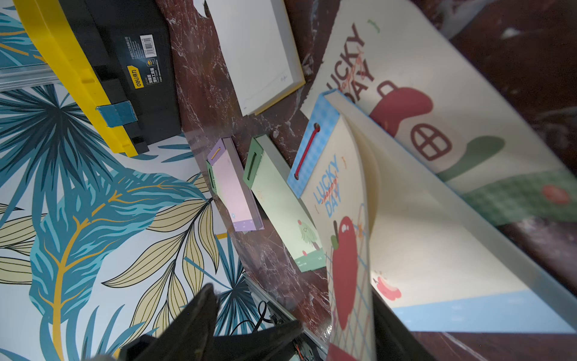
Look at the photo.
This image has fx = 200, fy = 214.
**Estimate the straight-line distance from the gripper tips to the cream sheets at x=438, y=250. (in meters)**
0.081

